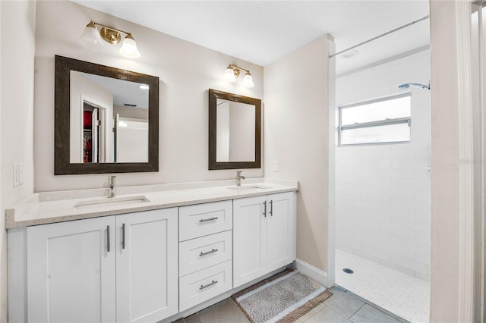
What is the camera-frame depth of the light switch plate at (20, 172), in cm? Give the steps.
Edges: (19, 162), (19, 185)
Real size across the line of sight ≈ 13.4 cm
Apparent size = 185 - 162 = 23 px
Focal length ≈ 210 px
Distance = focal length * real size / apparent size = 210 * 13.4 / 23 = 122.3 cm
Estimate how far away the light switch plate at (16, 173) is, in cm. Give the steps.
Edges: (16, 163), (16, 186)
Real size across the line of sight ≈ 12.9 cm
Apparent size = 186 - 163 = 23 px
Distance = focal length * real size / apparent size = 210 * 12.9 / 23 = 117.8 cm
